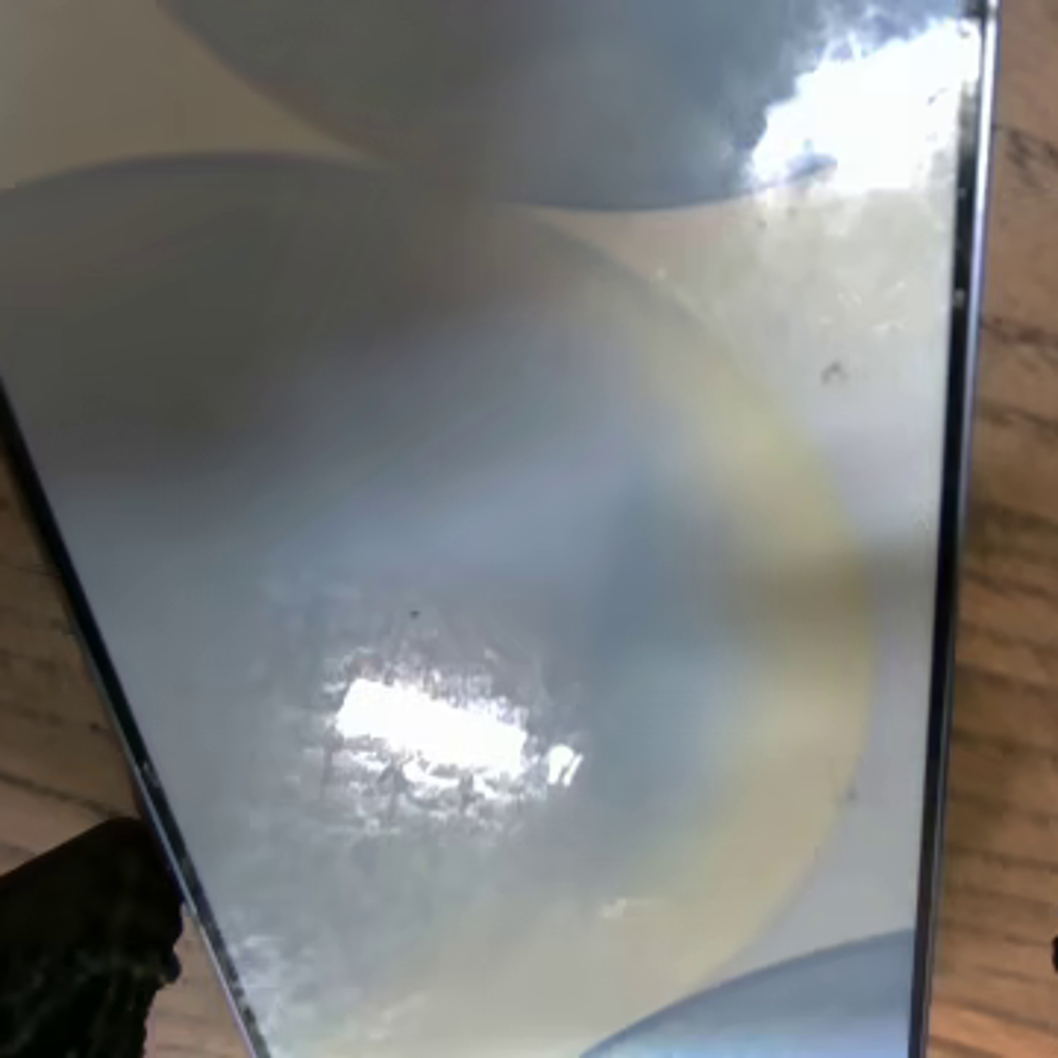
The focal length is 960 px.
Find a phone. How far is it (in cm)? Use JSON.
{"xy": [465, 292], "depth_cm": 8.0}
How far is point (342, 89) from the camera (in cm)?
7.2
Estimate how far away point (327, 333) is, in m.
0.080
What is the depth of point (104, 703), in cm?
9.2
